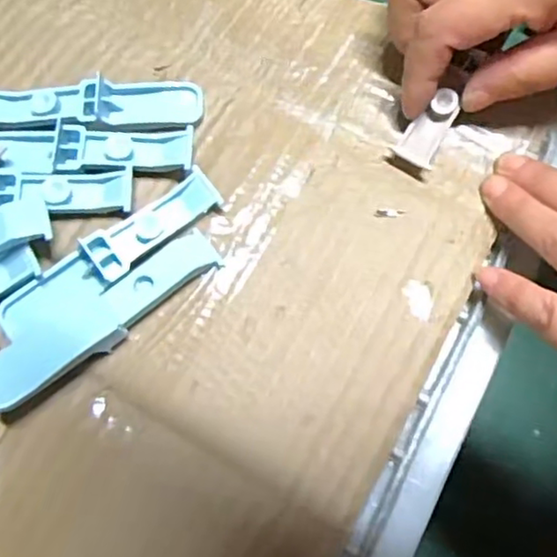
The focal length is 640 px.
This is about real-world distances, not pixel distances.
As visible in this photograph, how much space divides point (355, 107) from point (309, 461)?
154mm

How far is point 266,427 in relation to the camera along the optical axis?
0.25m

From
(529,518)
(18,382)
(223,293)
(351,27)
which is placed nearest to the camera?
(18,382)

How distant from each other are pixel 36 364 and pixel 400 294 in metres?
0.14

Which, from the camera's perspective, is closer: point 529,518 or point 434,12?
point 434,12

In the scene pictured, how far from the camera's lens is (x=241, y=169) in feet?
0.92

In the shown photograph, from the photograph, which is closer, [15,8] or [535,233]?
[535,233]

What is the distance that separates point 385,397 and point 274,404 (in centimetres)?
4.3

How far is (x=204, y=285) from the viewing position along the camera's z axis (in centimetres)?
26.4

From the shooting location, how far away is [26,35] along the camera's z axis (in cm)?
29.7

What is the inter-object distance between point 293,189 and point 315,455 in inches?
4.22

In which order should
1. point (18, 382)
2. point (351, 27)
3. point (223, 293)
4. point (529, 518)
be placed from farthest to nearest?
point (529, 518)
point (351, 27)
point (223, 293)
point (18, 382)

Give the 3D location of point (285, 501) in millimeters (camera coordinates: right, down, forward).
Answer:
(2, 81, 248)

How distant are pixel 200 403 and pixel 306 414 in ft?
0.13

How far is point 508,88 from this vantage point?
0.26 m

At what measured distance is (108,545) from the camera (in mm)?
247

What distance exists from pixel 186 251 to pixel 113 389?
60mm

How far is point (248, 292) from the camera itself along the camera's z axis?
0.27 meters

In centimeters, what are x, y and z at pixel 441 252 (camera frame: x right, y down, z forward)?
(6.9, -1.1, 27.3)

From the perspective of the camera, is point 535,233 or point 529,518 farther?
point 529,518

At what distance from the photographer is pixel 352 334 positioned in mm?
263

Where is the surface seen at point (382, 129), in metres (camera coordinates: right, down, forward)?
(0.047, -0.068, 0.286)

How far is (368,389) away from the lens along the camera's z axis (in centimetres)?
25.8
